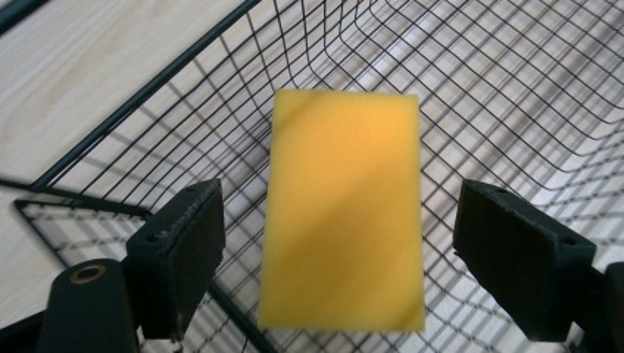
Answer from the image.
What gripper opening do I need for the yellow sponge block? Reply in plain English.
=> From the image, the width of the yellow sponge block is estimated at 65 millimeters.
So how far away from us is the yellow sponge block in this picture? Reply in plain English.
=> The estimated depth of the yellow sponge block from the camera is 134 millimeters.
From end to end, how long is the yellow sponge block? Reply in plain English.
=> At full length, the yellow sponge block measures close to 102 millimeters.
